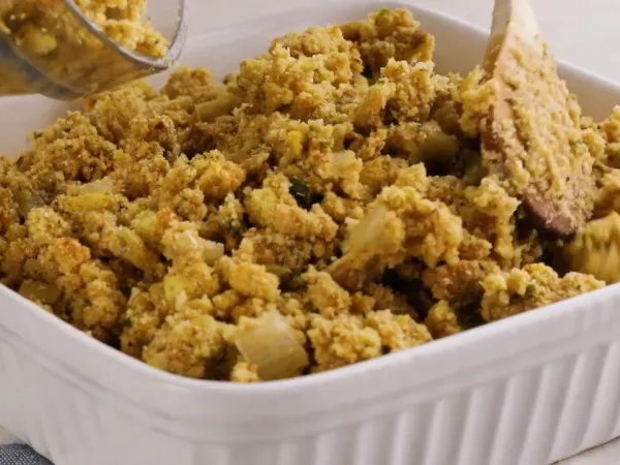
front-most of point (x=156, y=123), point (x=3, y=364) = point (x=3, y=364)
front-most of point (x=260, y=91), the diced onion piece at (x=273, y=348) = diced onion piece at (x=273, y=348)
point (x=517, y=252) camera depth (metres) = 0.60
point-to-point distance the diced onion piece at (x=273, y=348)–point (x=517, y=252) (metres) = 0.11
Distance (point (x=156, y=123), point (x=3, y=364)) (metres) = 0.13
